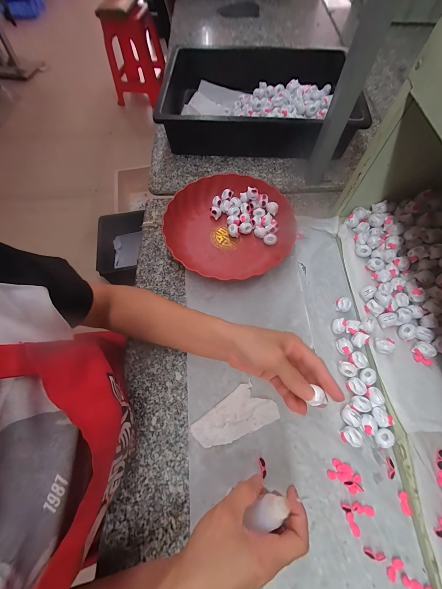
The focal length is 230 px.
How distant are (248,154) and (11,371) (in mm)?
603

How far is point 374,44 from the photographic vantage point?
31.5 cm

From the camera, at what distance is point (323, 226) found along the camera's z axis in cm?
46.0

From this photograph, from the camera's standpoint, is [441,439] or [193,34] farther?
[193,34]

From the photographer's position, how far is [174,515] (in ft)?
0.968

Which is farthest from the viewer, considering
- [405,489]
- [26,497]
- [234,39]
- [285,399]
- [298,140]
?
[234,39]

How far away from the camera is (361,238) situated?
0.421m

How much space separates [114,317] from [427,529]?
18.73 inches

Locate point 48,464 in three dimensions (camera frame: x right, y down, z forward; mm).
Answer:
(-133, 131, 176)

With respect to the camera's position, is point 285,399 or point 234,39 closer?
point 285,399

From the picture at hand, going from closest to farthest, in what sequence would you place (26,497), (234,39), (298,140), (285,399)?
1. (26,497)
2. (285,399)
3. (298,140)
4. (234,39)

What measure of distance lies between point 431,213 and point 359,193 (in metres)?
0.124

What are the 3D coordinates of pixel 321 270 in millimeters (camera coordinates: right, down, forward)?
(193, -45, 437)

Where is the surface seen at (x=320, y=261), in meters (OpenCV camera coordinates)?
(0.194, -0.063, 0.445)

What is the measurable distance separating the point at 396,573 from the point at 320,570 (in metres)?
0.088

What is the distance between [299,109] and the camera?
52.0 centimetres

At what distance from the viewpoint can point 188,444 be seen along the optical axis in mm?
326

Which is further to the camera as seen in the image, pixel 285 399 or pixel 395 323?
pixel 395 323

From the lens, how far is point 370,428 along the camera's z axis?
0.313 metres

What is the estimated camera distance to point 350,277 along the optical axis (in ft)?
1.353

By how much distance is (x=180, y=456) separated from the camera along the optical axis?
1.052ft

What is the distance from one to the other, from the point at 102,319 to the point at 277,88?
0.677 metres

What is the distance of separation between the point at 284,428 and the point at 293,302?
19.8cm
